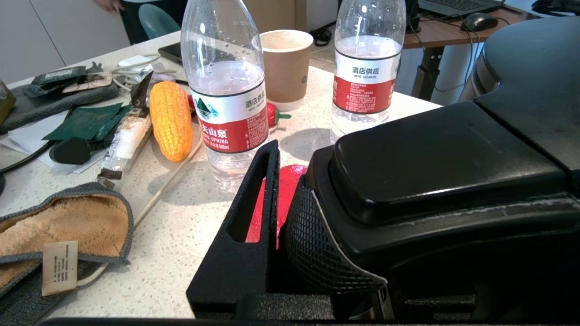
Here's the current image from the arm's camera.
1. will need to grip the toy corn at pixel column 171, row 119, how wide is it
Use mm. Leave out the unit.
45
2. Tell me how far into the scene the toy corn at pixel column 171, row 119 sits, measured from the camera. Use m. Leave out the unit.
0.342
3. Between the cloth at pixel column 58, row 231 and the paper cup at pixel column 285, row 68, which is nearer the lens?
cloth
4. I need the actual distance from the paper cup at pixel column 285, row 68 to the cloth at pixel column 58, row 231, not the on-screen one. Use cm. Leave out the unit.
28.9
